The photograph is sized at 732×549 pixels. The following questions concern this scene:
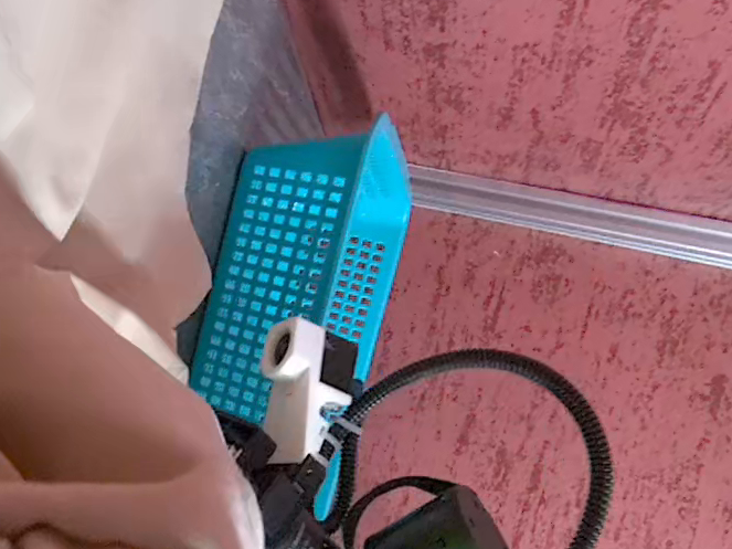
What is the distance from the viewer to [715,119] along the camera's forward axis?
2.285ft

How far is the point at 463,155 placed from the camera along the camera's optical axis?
2.847ft

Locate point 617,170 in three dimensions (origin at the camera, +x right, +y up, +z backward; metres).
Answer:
(0.232, 0.084, -0.822)

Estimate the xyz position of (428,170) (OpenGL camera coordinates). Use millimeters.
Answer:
(61, 103, -920)

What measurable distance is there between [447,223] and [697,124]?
292 millimetres

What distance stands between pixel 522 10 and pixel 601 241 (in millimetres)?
357

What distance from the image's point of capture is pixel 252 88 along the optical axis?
0.594m

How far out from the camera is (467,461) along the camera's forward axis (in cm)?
85.6

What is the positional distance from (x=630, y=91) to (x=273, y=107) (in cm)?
28.3

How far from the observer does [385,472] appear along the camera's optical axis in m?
0.858

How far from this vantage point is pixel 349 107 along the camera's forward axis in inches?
32.72

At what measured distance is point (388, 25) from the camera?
2.207 ft

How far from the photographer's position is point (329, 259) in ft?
1.813

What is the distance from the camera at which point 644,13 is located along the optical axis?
1.955 ft

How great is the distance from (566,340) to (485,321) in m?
0.087

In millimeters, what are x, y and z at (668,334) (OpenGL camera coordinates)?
(308, -69, -879)
